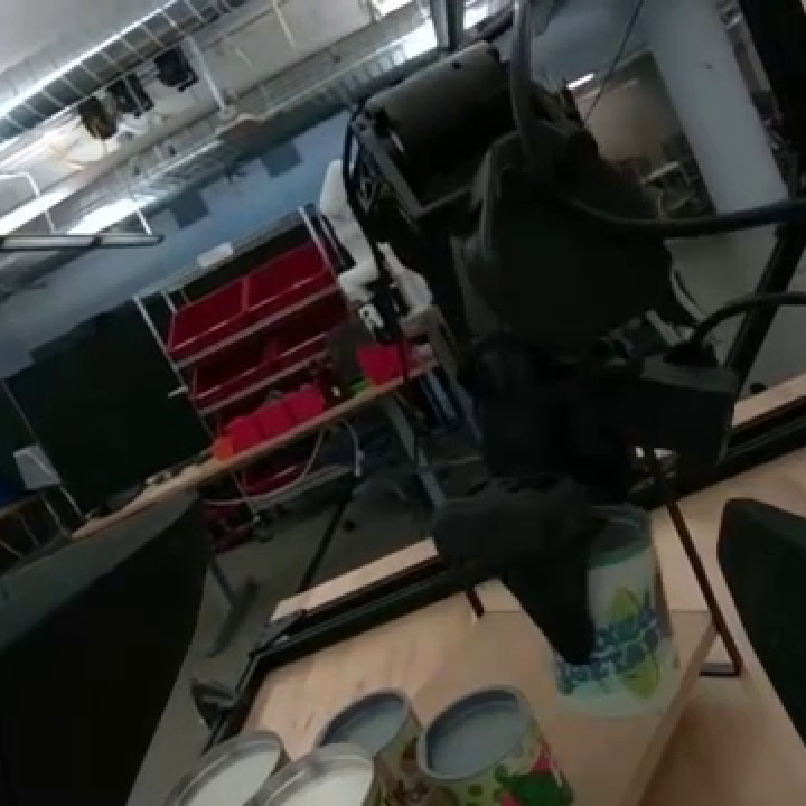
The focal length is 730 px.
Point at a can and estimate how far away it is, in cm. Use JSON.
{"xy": [484, 751], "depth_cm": 36.5}
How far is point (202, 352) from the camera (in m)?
4.340
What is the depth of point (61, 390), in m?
4.542
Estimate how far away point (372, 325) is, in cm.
309.7
